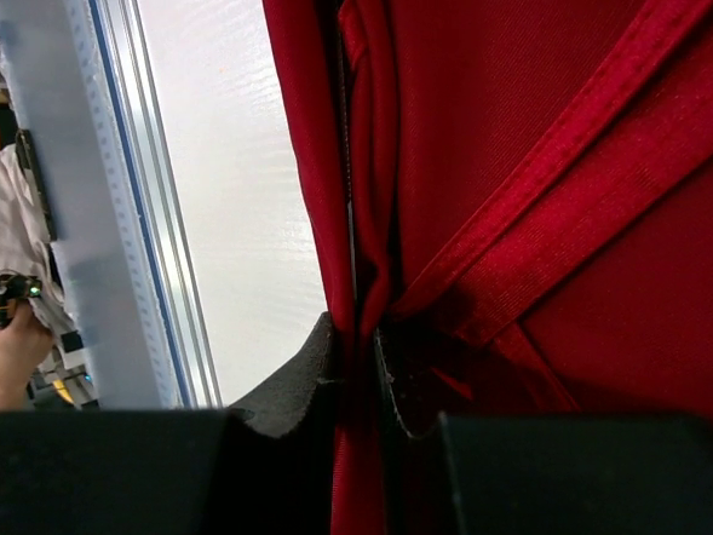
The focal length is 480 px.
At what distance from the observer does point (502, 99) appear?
10.1 cm

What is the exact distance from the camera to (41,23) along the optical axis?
0.422 meters

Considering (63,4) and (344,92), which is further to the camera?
(63,4)

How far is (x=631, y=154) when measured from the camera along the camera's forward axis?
83 millimetres

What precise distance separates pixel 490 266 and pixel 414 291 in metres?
0.024

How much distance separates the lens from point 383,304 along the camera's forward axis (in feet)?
0.427

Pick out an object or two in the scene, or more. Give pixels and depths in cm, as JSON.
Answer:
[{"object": "napkin", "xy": [558, 116], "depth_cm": 9.2}]

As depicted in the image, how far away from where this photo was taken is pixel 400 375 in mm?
95

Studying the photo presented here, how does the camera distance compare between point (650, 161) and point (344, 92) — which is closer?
point (650, 161)

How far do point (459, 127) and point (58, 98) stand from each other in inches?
18.33

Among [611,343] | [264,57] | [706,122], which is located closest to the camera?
[706,122]

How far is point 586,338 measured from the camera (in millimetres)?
98

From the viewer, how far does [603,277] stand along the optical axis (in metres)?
0.093

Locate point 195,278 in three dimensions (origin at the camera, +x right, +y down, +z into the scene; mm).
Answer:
(-96, 7, 282)

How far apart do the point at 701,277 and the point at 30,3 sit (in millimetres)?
564

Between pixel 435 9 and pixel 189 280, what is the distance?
0.225 meters

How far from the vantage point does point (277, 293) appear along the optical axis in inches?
8.10

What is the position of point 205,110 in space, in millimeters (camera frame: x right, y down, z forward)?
(-70, -73, 219)
